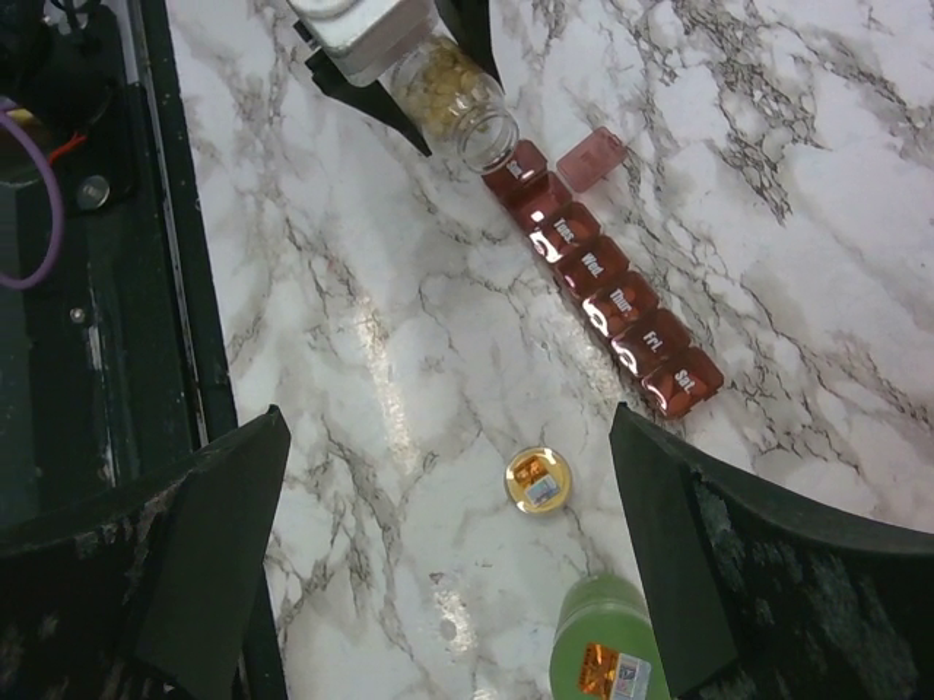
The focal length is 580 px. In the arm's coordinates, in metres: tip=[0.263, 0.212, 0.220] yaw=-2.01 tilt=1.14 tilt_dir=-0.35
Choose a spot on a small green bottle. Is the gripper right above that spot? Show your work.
Small green bottle: at (604, 655)
Going straight down, the gripper lands at: (519, 472)
Offset right in the picture ≈ 0.040 m
Offset up in the picture ≈ -0.076 m
Picture right, in the arm's axes = (cos(yaw), sin(yaw)) = (cos(-2.01), sin(-2.01)) = (-0.425, -0.905)
Picture up, in the arm's axes = (-sin(yaw), cos(yaw)) = (0.905, -0.425)
Move = offset right × picture right + offset up × picture up = 0.040 × (-0.425, -0.905) + (-0.076) × (0.905, -0.425) = (-0.086, -0.004) m
Goal = tip + move = (0.263, 0.212) + (-0.086, -0.004) = (0.177, 0.208) m
Distance to move = √((-0.086)² + (-0.004)²) = 0.086 m
Lined up (within 0.02 m)? 0.086 ≥ 0.02, so no
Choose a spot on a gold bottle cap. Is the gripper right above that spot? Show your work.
Gold bottle cap: at (536, 473)
Going straight down, the gripper lands at: (519, 472)
Offset right in the picture ≈ 0.010 m
Offset up in the picture ≈ -0.001 m
Picture right, in the arm's axes = (cos(yaw), sin(yaw)) = (cos(-2.01), sin(-2.01)) = (-0.425, -0.905)
Picture up, in the arm's axes = (-sin(yaw), cos(yaw)) = (0.905, -0.425)
Move = offset right × picture right + offset up × picture up = 0.010 × (-0.425, -0.905) + (-0.001) × (0.905, -0.425) = (-0.005, -0.009) m
Goal = tip + move = (0.263, 0.212) + (-0.005, -0.009) = (0.258, 0.203) m
Distance to move = √((-0.005)² + (-0.009)²) = 0.010 m
Lined up (within 0.02 m)? 0.010 < 0.02, so yes
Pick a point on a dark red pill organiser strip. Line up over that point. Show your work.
Dark red pill organiser strip: at (676, 375)
Going straight down, the gripper lands at: (519, 472)
Offset right in the picture ≈ 0.090 m
Offset up in the picture ≈ 0.050 m
Picture right, in the arm's axes = (cos(yaw), sin(yaw)) = (cos(-2.01), sin(-2.01)) = (-0.425, -0.905)
Picture up, in the arm's axes = (-sin(yaw), cos(yaw)) = (0.905, -0.425)
Move = offset right × picture right + offset up × picture up = 0.090 × (-0.425, -0.905) + 0.050 × (0.905, -0.425) = (0.007, -0.103) m
Goal = tip + move = (0.263, 0.212) + (0.007, -0.103) = (0.270, 0.109) m
Distance to move = √(0.007² + (-0.103)²) = 0.103 m
Already lined up (within 0.02 m)? 0.103 ≥ 0.02, so no
